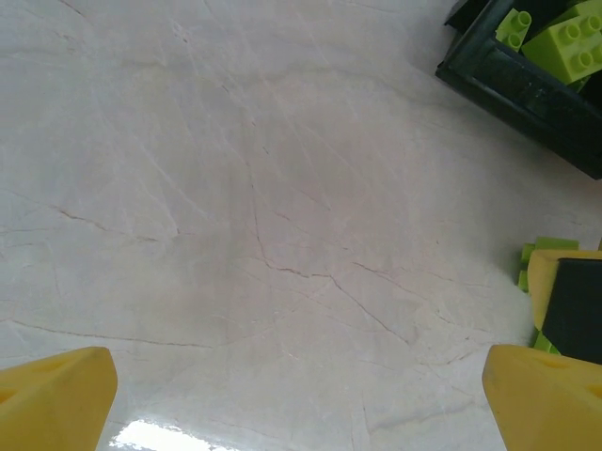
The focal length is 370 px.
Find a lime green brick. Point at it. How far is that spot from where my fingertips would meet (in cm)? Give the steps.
Where the fingertips would meet: at (298, 366), depth: about 9.3 cm
Lime green brick: at (567, 49), depth: about 19.3 cm
Forward = object depth - fingertip depth = 19.3 - 9.3 = 10.0 cm
Right of the fingertips: about 14.3 cm
Down from the fingertips: about -12.9 cm
Total distance = sqrt(forward^2 + right^2 + down^2) = sqrt(10.0^2 + 14.3^2 + (-12.9)^2) = 21.7 cm
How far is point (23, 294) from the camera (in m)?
0.167
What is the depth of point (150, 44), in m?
0.190
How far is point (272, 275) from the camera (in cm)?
19.3
